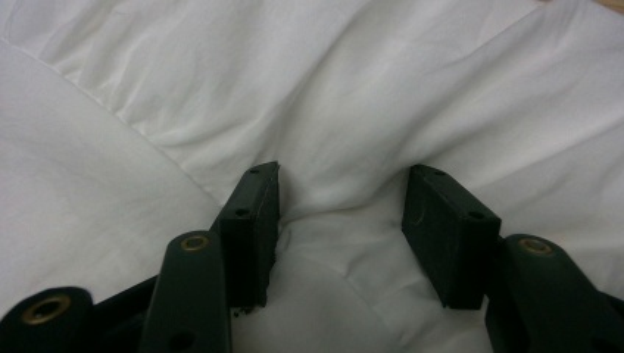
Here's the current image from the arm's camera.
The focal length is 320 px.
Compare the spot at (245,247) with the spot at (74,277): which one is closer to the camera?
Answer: The spot at (245,247)
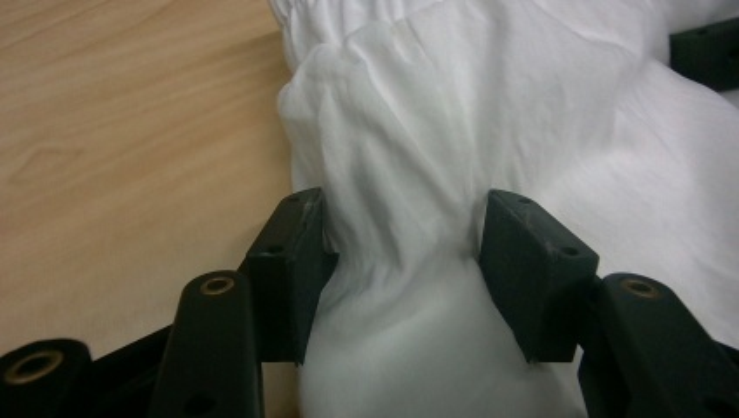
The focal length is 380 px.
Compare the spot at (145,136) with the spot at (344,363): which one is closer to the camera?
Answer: The spot at (344,363)
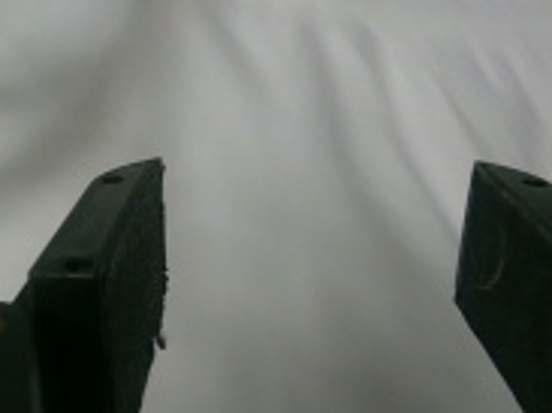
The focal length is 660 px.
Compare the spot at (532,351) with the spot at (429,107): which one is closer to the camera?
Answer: The spot at (532,351)
